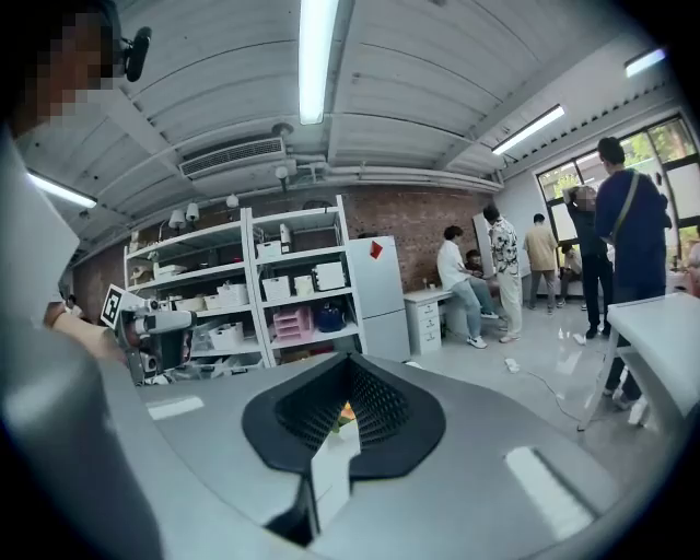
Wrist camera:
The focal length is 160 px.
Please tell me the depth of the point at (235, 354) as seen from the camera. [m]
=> About 1.581m from the camera.
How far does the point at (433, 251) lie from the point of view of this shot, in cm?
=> The point at (433, 251) sits about 261.3cm away.
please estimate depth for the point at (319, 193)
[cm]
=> Roughly 228.4cm.
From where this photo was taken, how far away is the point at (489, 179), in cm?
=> Looks like 285.2cm.
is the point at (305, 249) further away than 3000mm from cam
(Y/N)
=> N
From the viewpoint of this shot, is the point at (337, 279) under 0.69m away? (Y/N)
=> N
